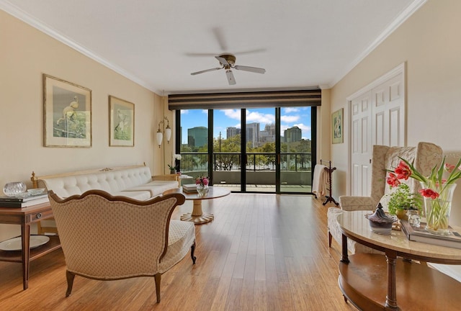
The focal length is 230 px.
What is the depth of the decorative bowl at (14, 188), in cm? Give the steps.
Endpoints: (2, 189), (27, 188)
Actual size ~ 22.7 cm
Size in the image = sqrt((27 - 2)**2 + (189 - 188)**2) = 25 px
Distance from the camera = focal length * actual size / size in the image = 230 * 22.7 / 25 = 208.8 cm
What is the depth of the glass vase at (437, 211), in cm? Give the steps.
Endpoints: (450, 184), (442, 233)
Actual size ~ 28.6 cm
Size in the image = sqrt((450 - 442)**2 + (233 - 184)**2) = 50 px
Distance from the camera = focal length * actual size / size in the image = 230 * 28.6 / 50 = 131.6 cm
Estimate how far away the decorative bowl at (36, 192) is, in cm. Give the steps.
Endpoints: (27, 192), (45, 191)
Actual size ~ 18.2 cm
Size in the image = sqrt((45 - 27)**2 + (192 - 191)**2) = 18 px
Distance from the camera = focal length * actual size / size in the image = 230 * 18.2 / 18 = 232.6 cm
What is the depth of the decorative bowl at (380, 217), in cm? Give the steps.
Endpoints: (367, 213), (388, 234)
Actual size ~ 18.2 cm
Size in the image = sqrt((388 - 367)**2 + (234 - 213)**2) = 30 px
Distance from the camera = focal length * actual size / size in the image = 230 * 18.2 / 30 = 139.5 cm
